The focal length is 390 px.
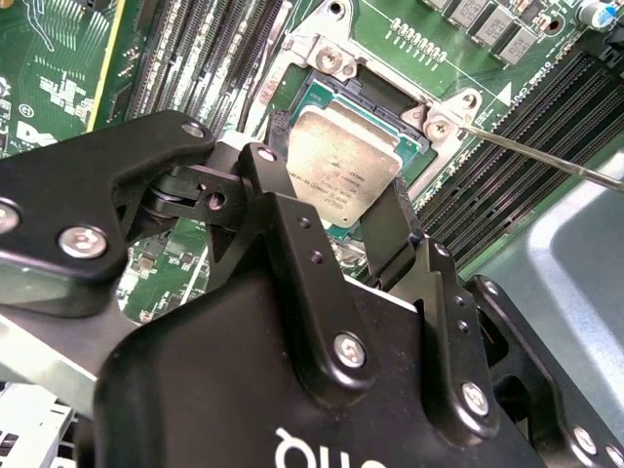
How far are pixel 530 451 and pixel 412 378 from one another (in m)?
0.030

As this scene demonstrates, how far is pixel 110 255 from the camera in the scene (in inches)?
2.53

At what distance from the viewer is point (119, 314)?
69mm

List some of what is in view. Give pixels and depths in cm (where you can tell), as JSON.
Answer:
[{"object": "thin wire lever", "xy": [548, 160]}, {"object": "socket", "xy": [353, 94], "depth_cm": 13.3}, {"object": "cpu", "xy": [342, 166], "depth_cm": 14.6}]

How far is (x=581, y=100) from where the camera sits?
133mm

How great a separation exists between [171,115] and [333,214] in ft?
0.251

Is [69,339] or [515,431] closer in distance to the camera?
[69,339]

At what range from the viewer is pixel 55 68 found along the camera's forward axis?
0.439ft

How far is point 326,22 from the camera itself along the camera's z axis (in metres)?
0.121

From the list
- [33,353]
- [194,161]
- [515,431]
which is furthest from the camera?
[194,161]

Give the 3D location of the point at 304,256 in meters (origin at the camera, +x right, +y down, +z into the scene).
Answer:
(-0.001, 0.005, 0.081)

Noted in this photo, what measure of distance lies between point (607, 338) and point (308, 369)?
0.117 m

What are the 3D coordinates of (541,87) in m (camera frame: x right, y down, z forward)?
(0.081, -0.051, 0.133)

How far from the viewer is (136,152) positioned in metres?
0.088

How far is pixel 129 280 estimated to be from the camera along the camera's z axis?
198mm

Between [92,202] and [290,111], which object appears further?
[290,111]

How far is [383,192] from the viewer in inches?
6.06

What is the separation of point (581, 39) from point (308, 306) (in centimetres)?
12.7
